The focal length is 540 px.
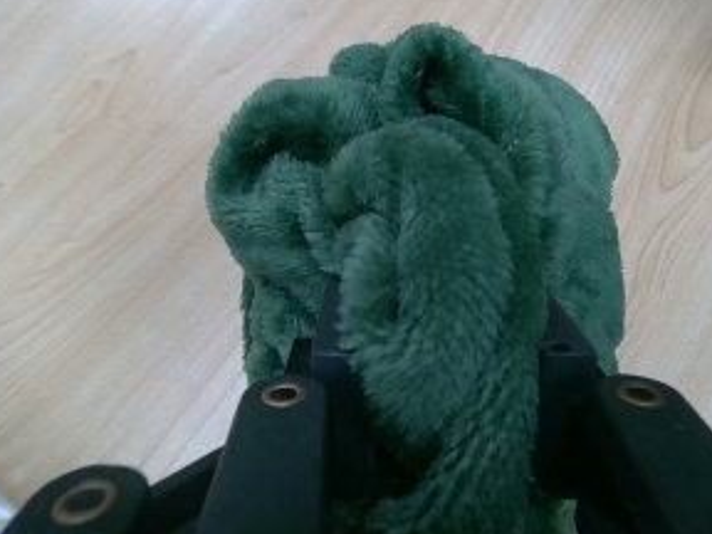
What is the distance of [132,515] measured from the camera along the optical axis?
0.056 meters

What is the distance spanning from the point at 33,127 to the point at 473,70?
0.896ft

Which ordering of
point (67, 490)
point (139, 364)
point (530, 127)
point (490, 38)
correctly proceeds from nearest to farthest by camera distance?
point (67, 490) < point (530, 127) < point (139, 364) < point (490, 38)

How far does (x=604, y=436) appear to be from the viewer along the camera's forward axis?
0.065 metres

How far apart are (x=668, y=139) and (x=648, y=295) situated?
0.084m

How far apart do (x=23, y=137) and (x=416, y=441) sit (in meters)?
0.296

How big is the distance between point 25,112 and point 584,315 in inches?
11.91

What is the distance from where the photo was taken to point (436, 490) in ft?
0.214

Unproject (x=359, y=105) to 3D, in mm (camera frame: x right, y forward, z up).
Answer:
(1, 95, 28)

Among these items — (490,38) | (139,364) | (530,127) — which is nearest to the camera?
(530,127)

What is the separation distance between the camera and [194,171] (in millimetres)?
274

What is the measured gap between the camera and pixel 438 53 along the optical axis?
9.3 centimetres

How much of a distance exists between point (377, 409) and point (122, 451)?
205 millimetres

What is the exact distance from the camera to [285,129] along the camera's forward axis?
9.6cm

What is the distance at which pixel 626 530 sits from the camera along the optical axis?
2.30 inches

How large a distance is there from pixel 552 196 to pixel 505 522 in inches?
2.19

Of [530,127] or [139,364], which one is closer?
[530,127]

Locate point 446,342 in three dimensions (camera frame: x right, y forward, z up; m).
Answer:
(0.012, 0.069, -0.010)

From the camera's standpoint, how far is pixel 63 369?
0.248m

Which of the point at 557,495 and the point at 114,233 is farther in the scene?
the point at 114,233

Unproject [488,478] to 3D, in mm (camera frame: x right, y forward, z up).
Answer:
(16, 65, -26)

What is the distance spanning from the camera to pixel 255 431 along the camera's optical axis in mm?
65

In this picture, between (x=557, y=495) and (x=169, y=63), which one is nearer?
(x=557, y=495)
